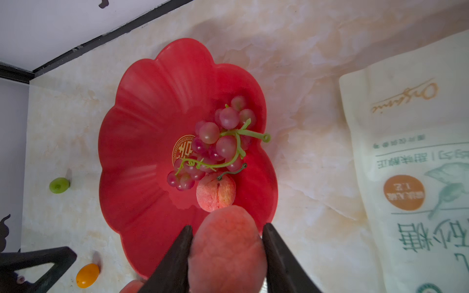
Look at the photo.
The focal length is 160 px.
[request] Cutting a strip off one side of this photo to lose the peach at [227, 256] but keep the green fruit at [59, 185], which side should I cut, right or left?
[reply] Right
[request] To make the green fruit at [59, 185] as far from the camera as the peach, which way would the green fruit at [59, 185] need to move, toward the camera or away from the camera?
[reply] Toward the camera
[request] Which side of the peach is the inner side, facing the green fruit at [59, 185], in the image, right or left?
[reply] Left
